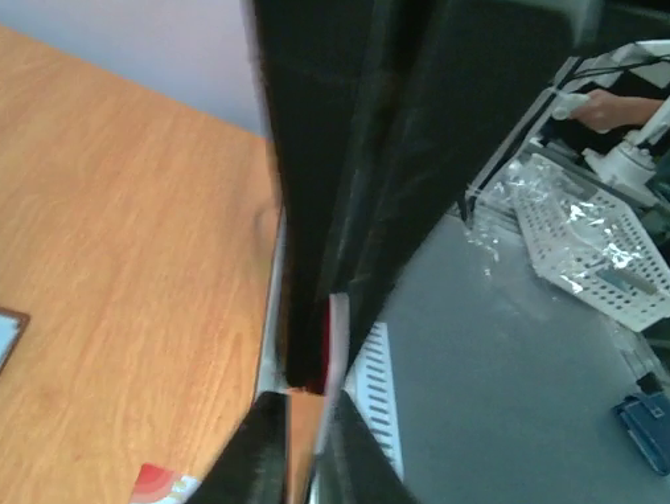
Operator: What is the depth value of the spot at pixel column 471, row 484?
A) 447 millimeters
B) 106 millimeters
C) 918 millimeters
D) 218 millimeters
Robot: A)
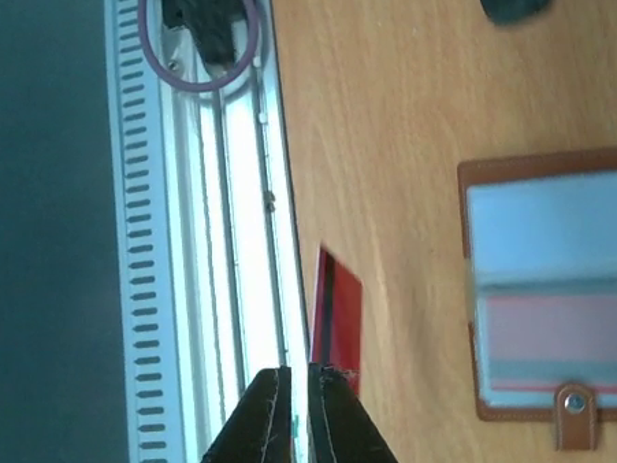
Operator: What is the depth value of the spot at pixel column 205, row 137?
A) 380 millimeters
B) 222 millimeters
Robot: A)
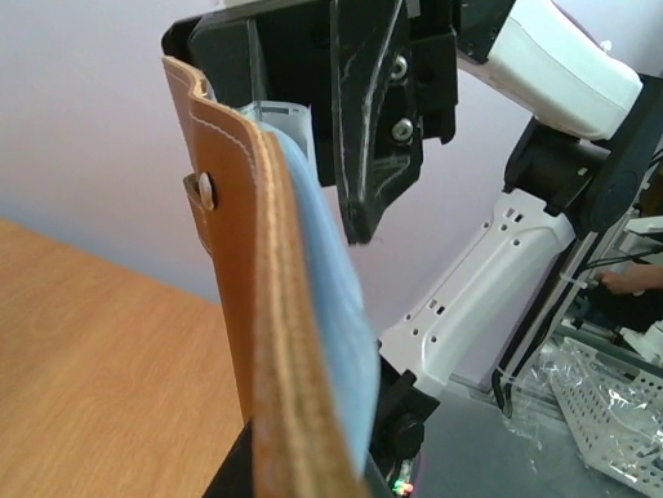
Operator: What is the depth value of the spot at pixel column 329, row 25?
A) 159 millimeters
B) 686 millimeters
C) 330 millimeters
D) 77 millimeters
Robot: A)
